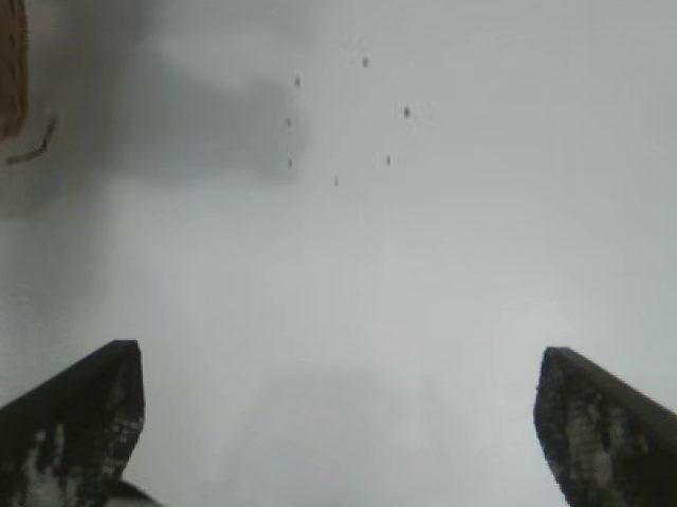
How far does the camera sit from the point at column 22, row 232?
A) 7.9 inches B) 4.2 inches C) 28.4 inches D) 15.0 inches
D
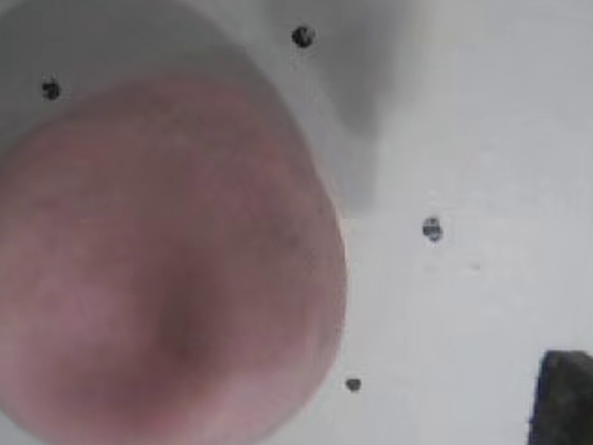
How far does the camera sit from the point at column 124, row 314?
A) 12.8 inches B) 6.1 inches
B
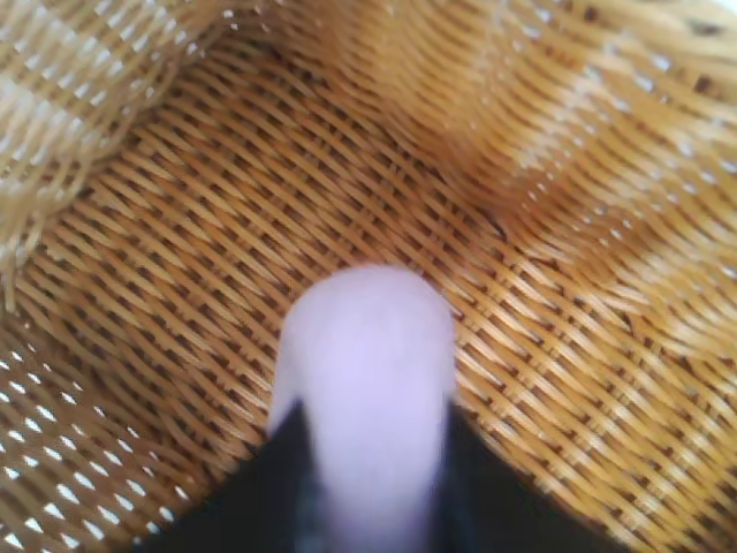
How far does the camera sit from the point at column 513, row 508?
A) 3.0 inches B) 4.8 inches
A
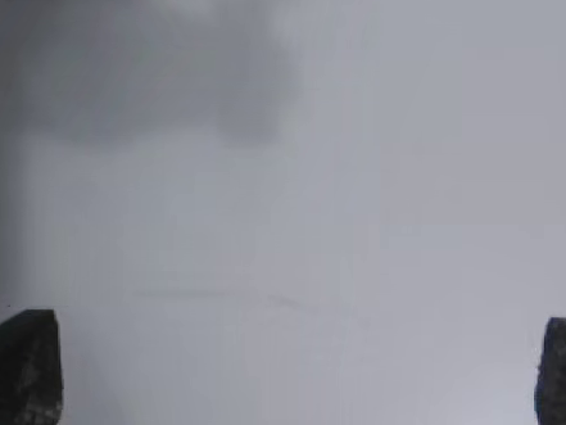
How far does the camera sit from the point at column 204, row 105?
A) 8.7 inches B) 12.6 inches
B
